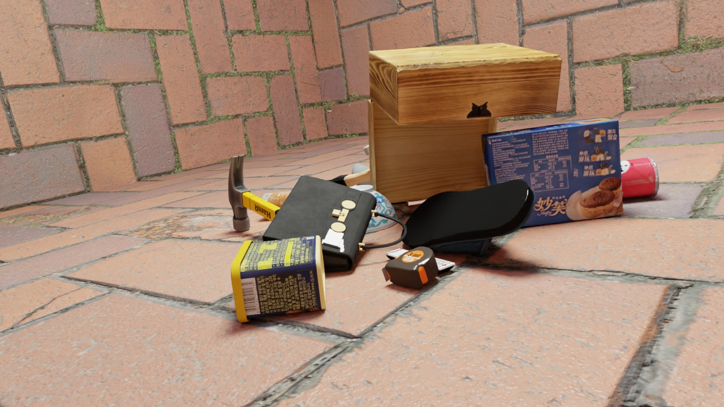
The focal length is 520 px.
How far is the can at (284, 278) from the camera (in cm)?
67.0
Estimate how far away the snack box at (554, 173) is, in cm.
85.5
